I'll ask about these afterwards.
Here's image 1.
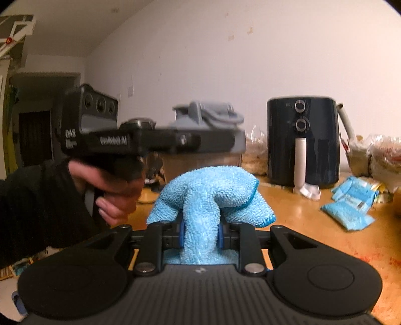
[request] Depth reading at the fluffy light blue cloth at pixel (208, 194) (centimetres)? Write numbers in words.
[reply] ten centimetres
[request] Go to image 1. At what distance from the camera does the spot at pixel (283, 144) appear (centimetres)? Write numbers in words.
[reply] fifty-four centimetres
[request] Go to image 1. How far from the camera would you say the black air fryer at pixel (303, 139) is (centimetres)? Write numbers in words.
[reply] forty-five centimetres
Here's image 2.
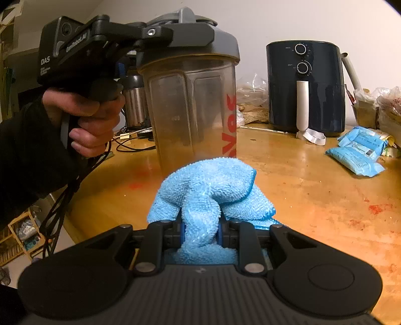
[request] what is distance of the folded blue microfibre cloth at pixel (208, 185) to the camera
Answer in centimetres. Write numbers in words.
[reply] ten centimetres
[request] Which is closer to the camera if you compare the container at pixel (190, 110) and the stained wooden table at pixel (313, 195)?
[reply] the container
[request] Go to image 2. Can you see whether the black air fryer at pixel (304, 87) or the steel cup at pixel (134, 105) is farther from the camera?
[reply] the steel cup
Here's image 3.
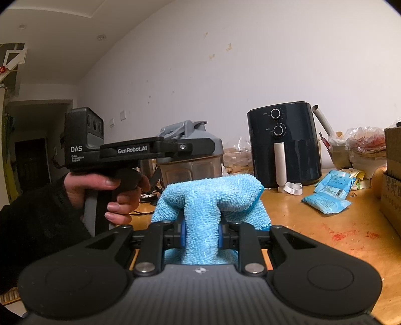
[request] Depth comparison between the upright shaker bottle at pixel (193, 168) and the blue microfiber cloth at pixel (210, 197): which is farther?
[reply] the upright shaker bottle
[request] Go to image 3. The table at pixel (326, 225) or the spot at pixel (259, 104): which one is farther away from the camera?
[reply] the spot at pixel (259, 104)
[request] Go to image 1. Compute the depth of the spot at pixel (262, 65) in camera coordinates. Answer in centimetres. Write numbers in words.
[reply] ninety-one centimetres
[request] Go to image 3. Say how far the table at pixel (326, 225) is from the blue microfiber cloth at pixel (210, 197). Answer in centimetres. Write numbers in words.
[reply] thirty centimetres
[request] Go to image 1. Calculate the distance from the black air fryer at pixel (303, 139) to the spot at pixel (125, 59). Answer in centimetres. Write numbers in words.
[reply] one hundred eighty-eight centimetres
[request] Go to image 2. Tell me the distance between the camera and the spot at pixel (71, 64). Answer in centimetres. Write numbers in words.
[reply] ten centimetres
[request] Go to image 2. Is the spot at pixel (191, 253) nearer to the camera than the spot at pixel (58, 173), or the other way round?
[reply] the spot at pixel (191, 253)
